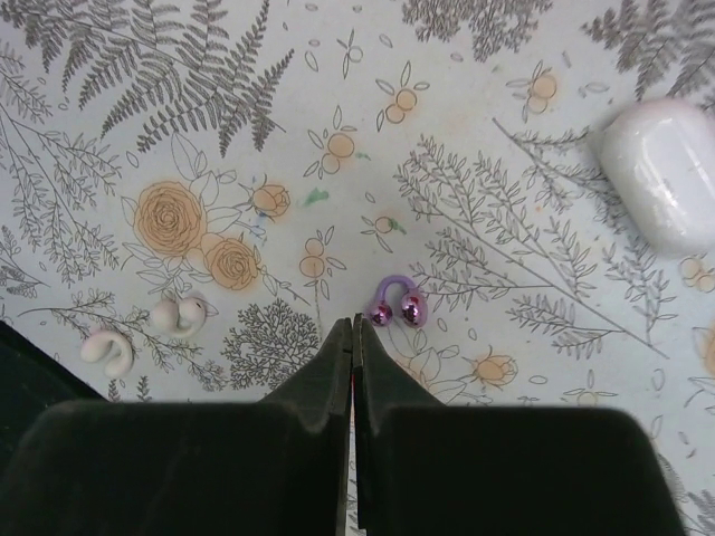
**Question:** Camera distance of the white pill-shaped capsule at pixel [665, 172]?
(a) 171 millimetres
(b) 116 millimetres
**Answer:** a

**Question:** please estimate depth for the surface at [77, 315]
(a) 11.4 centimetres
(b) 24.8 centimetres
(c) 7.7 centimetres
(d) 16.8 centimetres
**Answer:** b

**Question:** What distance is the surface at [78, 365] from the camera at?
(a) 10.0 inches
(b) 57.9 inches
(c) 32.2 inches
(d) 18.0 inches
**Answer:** a

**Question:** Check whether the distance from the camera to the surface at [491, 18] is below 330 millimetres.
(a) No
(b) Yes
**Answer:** b

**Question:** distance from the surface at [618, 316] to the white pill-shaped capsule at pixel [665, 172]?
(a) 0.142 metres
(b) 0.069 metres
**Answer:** b

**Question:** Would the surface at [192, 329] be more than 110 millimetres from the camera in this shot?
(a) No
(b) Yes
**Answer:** b

